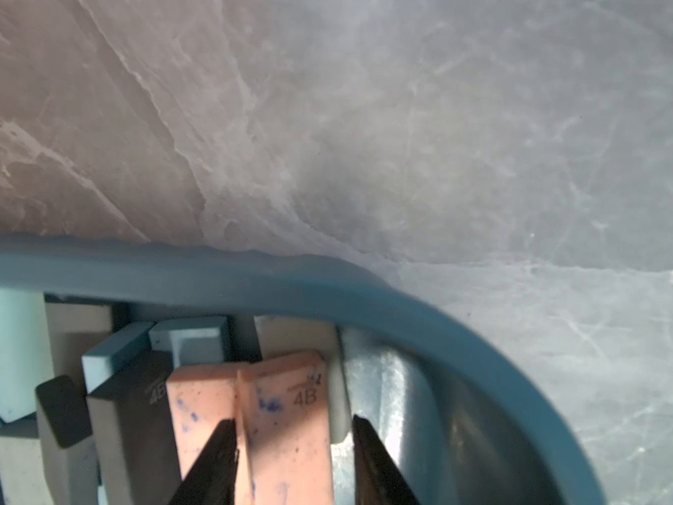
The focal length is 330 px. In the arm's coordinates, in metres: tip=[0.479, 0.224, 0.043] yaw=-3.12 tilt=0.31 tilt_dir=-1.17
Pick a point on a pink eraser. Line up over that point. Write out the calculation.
Pink eraser: at (287, 421)
Spot straight below the gripper: (296, 438)
Gap right in the image ≈ -0.002 m
Gap up in the image ≈ 0.006 m
Image right, in the arm's axes = (cos(yaw), sin(yaw)) = (cos(-3.12), sin(-3.12)) = (-1.000, -0.022)
Image up, in the arm's axes = (-sin(yaw), cos(yaw)) = (0.022, -1.000)
Move = gap right × image right + gap up × image up = -0.002 × (-1.000, -0.022) + 0.006 × (0.022, -1.000) = (0.002, -0.006) m
New position = tip + move = (0.479, 0.224) + (0.002, -0.006) = (0.481, 0.218) m
Length of the move = √(0.002² + (-0.006)²) = 0.006 m
Lined up before moving (within 0.02 m)? 0.006 < 0.02, so yes
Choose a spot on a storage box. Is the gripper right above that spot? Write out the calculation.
Storage box: at (189, 270)
Spot straight below the gripper: (296, 438)
Gap right in the image ≈ -0.010 m
Gap up in the image ≈ 0.055 m
Image right, in the arm's axes = (cos(yaw), sin(yaw)) = (cos(-3.12), sin(-3.12)) = (-1.000, -0.022)
Image up, in the arm's axes = (-sin(yaw), cos(yaw)) = (0.022, -1.000)
Move = gap right × image right + gap up × image up = -0.010 × (-1.000, -0.022) + 0.055 × (0.022, -1.000) = (0.011, -0.055) m
New position = tip + move = (0.479, 0.224) + (0.011, -0.055) = (0.490, 0.169) m
Length of the move = √(0.011² + (-0.055)²) = 0.056 m
Lined up (within 0.02 m)? 0.056 ≥ 0.02, so no
